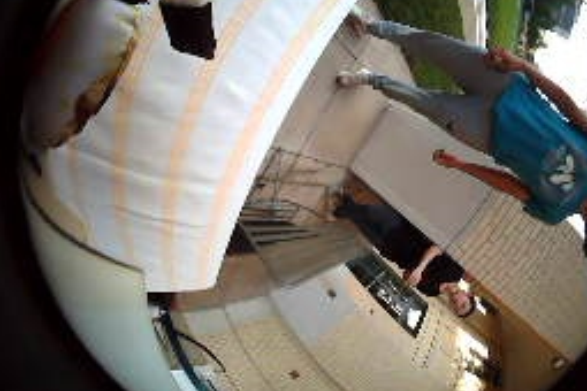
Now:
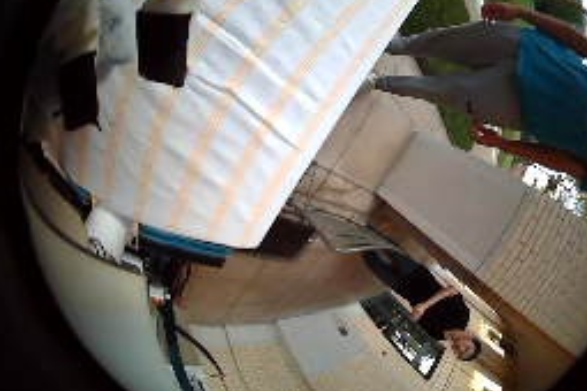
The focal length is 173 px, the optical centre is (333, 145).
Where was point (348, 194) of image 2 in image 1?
[320, 172]
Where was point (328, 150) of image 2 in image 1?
[291, 135]
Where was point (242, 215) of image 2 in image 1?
[189, 273]
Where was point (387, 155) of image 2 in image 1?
[358, 131]
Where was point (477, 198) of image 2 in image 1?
[449, 179]
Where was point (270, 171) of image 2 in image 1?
[194, 247]
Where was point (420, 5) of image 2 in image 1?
out of view
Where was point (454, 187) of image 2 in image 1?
[426, 165]
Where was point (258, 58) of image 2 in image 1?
[124, 168]
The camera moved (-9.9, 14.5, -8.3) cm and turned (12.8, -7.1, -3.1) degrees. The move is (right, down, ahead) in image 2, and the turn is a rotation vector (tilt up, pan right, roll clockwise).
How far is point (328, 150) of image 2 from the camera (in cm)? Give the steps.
In image 1: (291, 135)
Lens distortion: small
Without the rotation = (291, 135) rotated by (-12.8, 7.1, 3.1) degrees = (312, 172)
Parallax in y = 172 − 150 = 22 px
Pixels from centre = 172 − 145 = 27 px
Depth = (focal length × move down − pixels from centre × move ahead) / parallax = (173 × 14.5 − 27 × (-8.3)) / 22 = (2508.5 − (-224.1)) / 22 = 2732.6 / 22 = 124.2 cm
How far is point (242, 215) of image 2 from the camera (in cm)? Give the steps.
In image 1: (189, 273)
Lens distortion: too large to triangulate
Depth ≈ 26.1 cm
